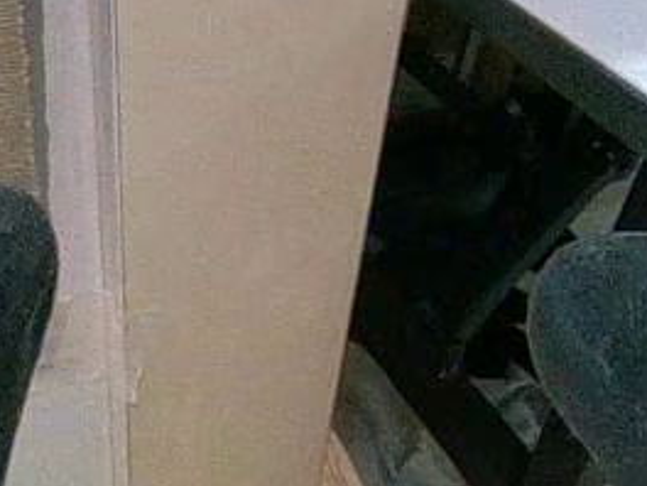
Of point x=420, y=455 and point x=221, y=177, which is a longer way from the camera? point x=420, y=455
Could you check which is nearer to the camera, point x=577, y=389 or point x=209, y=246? point x=577, y=389
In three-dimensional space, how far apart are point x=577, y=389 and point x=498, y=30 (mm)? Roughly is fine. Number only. 230
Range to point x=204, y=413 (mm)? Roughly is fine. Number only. 389
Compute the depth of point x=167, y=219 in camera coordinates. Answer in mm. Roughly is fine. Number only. 311
